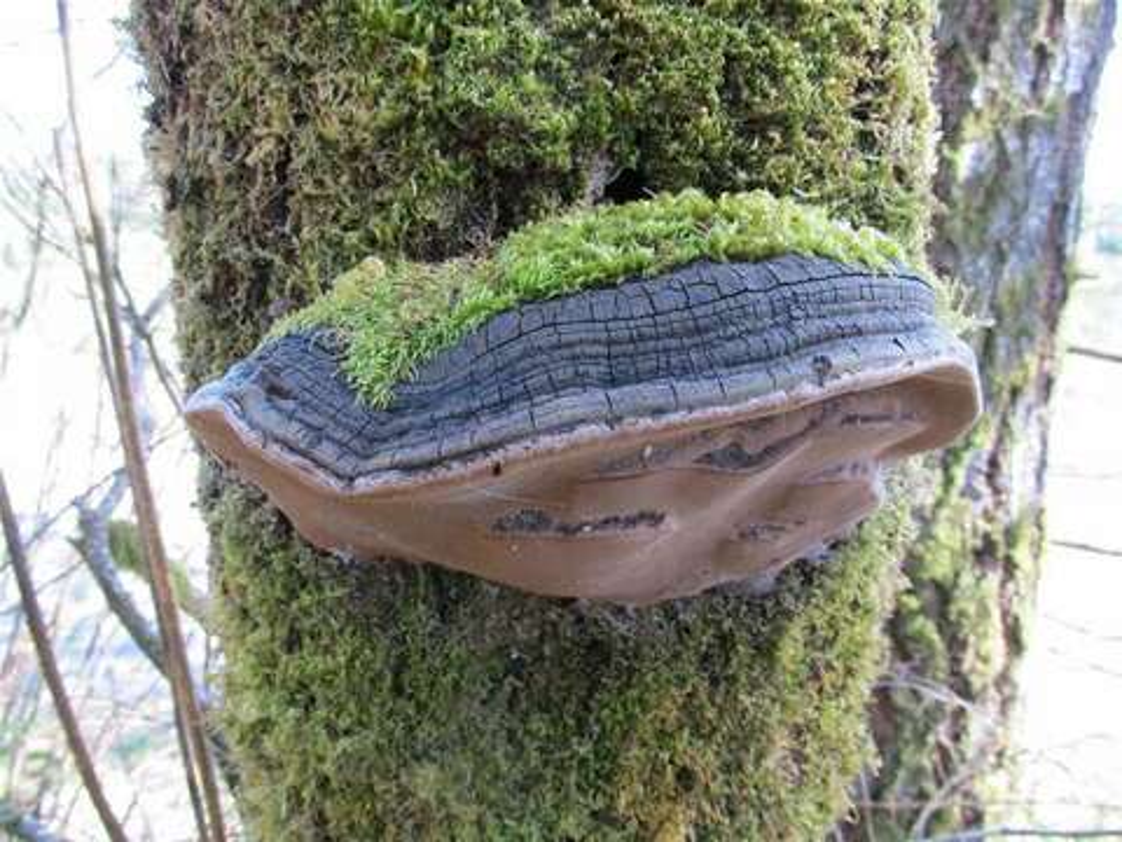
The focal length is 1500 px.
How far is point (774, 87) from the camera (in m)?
0.607
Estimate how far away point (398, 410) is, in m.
0.498
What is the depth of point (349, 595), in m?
0.614
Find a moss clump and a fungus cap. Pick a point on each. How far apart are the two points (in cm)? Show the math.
Moss clump: pixel (564, 265), depth ≈ 50.9 cm
Fungus cap: pixel (615, 431), depth ≈ 46.3 cm
Difference across the image ≈ 5.8 cm
Depth difference = 50.9 − 46.3 = 4.6 cm
Distance = √(difference across the image² + depth difference²) = √(5.8² + 4.6²) = 7.4 cm
